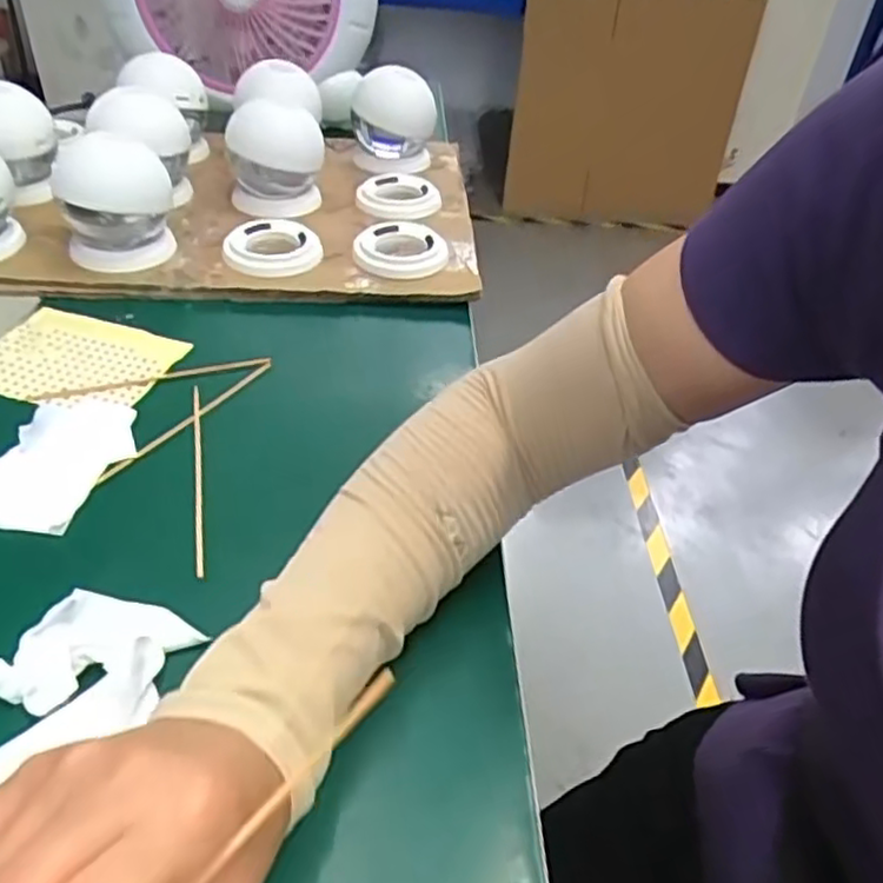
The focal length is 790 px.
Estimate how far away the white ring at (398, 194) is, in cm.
66.7
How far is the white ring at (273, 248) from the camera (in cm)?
58.2
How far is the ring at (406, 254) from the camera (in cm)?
59.8
